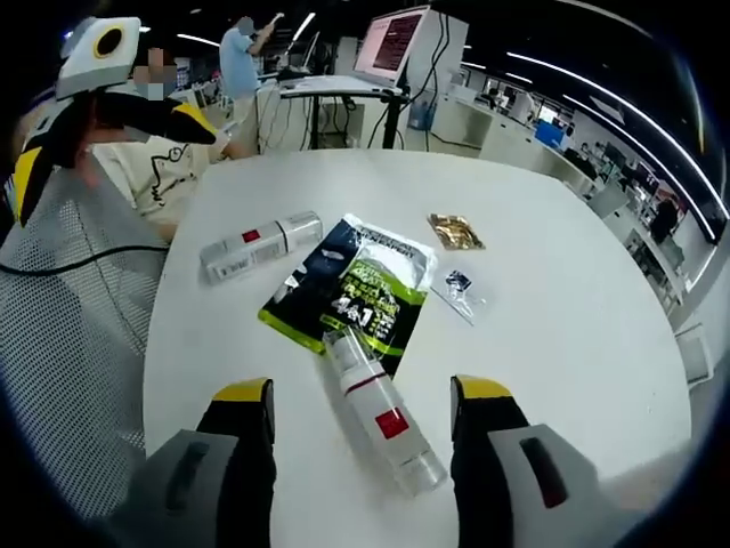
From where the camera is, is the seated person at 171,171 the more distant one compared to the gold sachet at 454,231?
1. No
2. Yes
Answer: 2. Yes
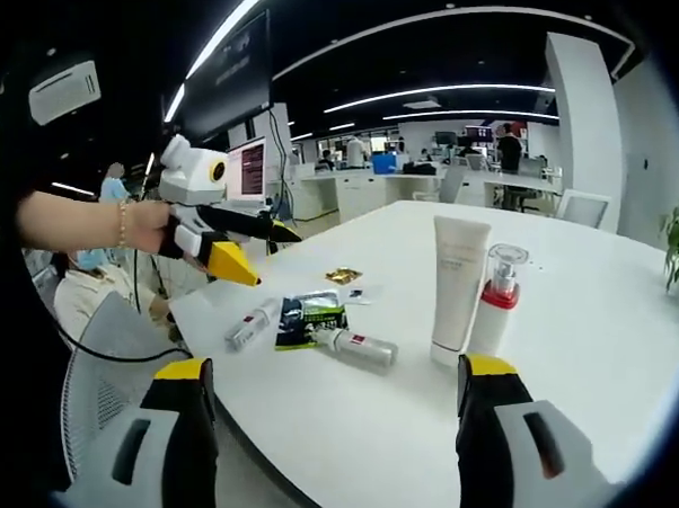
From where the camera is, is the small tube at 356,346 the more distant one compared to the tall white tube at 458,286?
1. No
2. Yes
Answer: 2. Yes
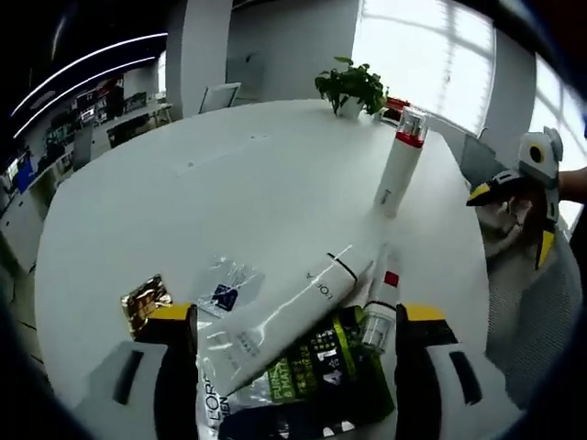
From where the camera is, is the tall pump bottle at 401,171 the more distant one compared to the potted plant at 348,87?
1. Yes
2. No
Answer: 2. No
